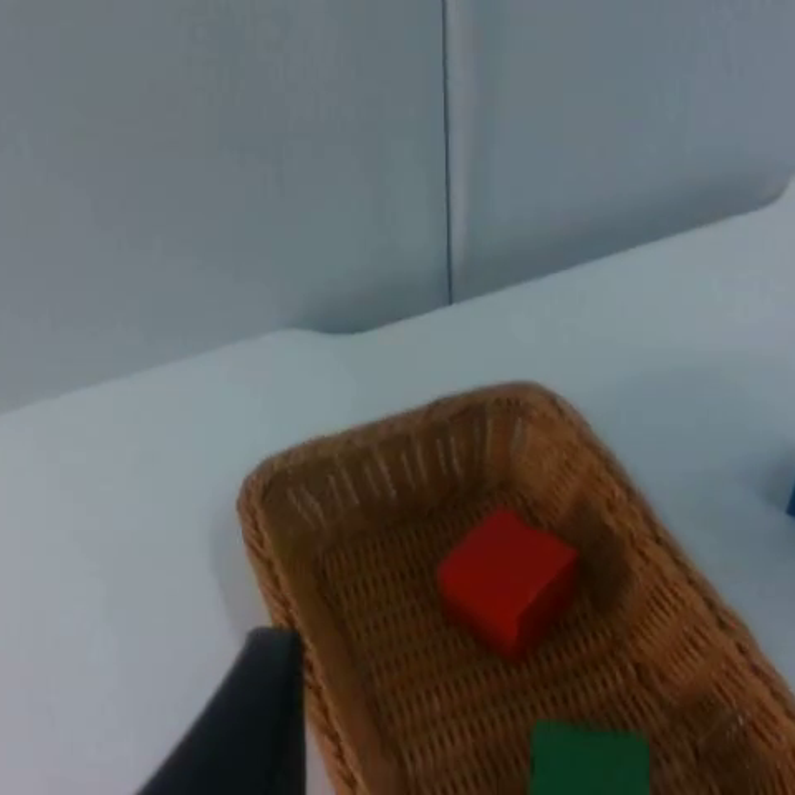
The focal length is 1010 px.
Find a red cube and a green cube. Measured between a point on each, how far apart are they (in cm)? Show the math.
Red cube: at (507, 580), depth ≈ 49.5 cm
Green cube: at (577, 761), depth ≈ 42.8 cm
Offset across the image ≈ 6.7 cm
Depth offset = 49.5 - 42.8 = 6.7 cm
Distance = sqrt(offset across the image^2 + depth offset^2) = sqrt(6.7^2 + 6.7^2) = 9.5 cm
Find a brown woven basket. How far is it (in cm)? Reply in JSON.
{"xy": [351, 517], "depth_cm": 58.2}
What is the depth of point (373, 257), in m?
0.714
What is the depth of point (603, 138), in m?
0.711
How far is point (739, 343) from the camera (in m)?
0.676
